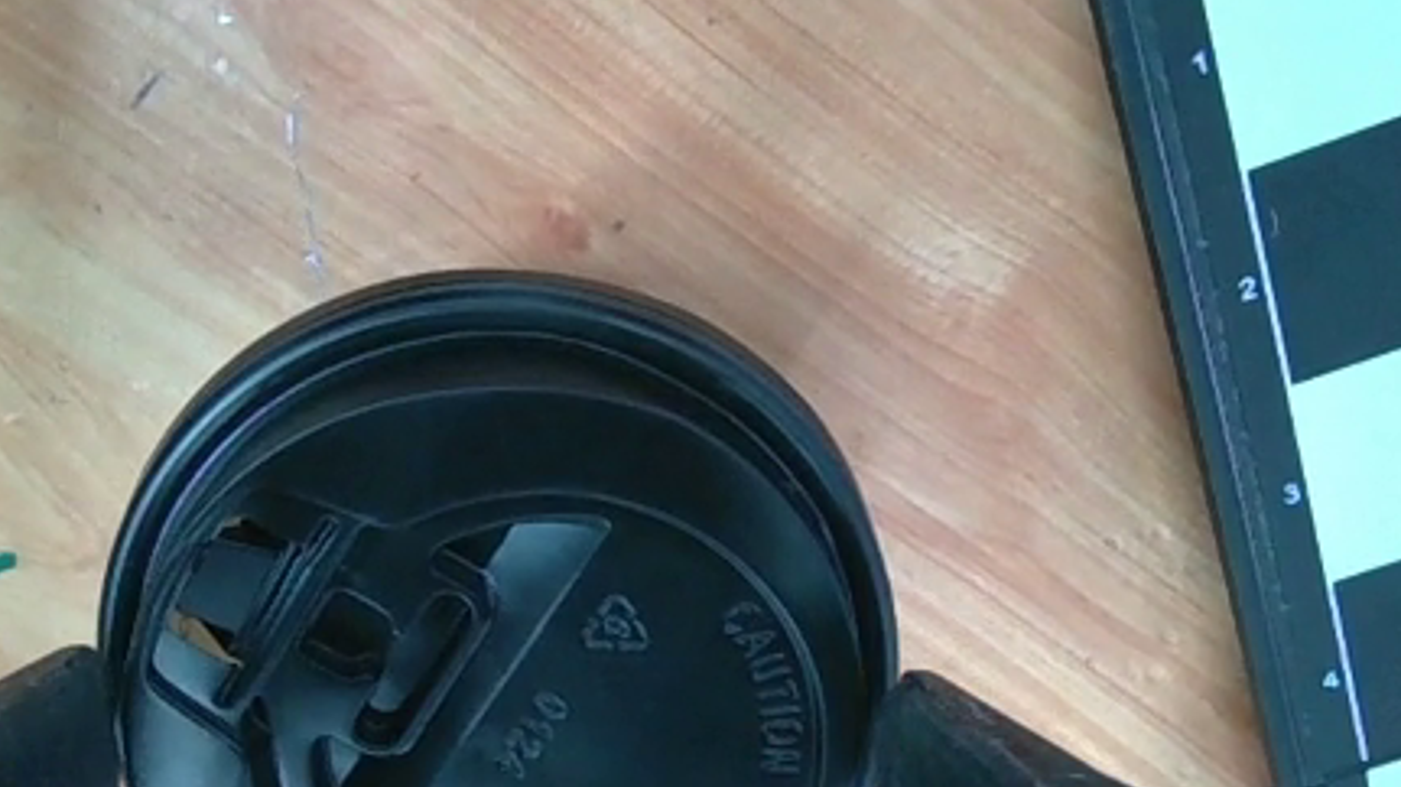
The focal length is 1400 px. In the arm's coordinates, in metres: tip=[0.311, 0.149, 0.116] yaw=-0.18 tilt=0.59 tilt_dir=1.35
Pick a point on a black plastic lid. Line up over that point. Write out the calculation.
Black plastic lid: pixel (498, 626)
Spot straight below the gripper: (492, 687)
Offset right in the picture ≈ 0.000 m
Offset up in the picture ≈ 0.010 m
Picture right, in the arm's axes = (cos(yaw), sin(yaw)) = (cos(-0.18), sin(-0.18)) = (0.984, -0.179)
Picture up, in the arm's axes = (-sin(yaw), cos(yaw)) = (0.179, 0.984)
Move = offset right × picture right + offset up × picture up = 0.000 × (0.984, -0.179) + 0.010 × (0.179, 0.984) = (0.002, 0.010) m
Target = tip + move = (0.311, 0.149) + (0.002, 0.010) = (0.313, 0.159) m
Length of the move = √(0.002² + 0.010²) = 0.010 m
Lined up already (within 0.02 m)? 0.010 < 0.02, so yes
